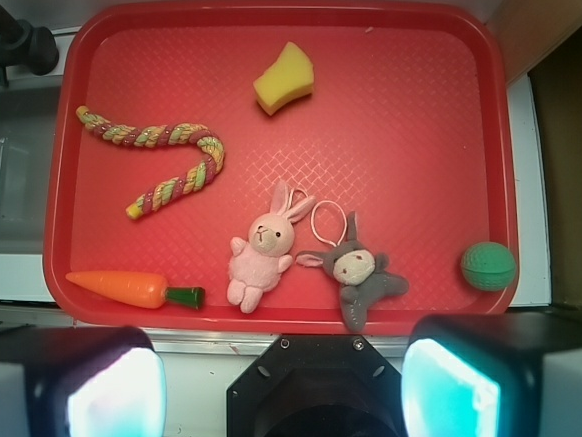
the yellow sponge distance from lens - 0.278 m
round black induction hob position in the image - Round black induction hob not visible
depth at point 361,221 - 0.288 m
estimated 3D distance, point 485,303 to the green ball at pixel 489,265 - 0.039 m
point 208,92/point 365,259 farther from lens - Point 208,92
distance between point 512,244 and the red tray at pixel 419,133 - 0.123 m
orange carrot pixel - 134,288
